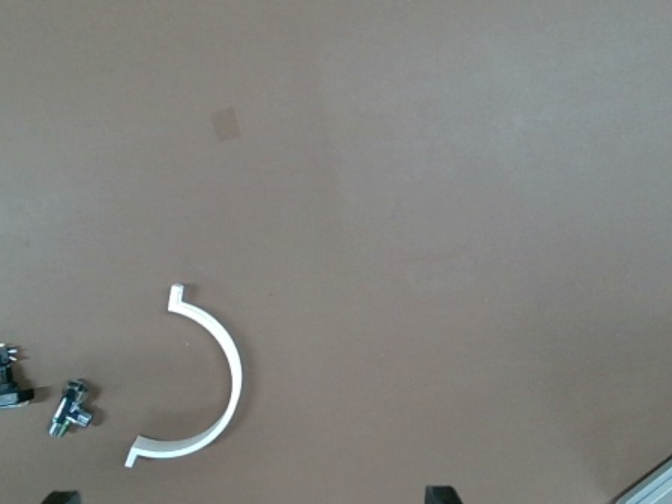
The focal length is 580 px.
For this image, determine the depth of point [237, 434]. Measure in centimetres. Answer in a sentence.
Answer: The camera is 59.2 cm from point [237, 434].
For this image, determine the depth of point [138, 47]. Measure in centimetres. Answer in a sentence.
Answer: The camera is 56.9 cm from point [138, 47].
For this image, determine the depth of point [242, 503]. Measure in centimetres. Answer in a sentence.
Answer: The camera is 59.6 cm from point [242, 503].
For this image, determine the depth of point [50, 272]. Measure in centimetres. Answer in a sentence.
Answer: The camera is 57.5 cm from point [50, 272].
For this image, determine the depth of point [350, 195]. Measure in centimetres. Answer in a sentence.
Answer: The camera is 58.7 cm from point [350, 195].
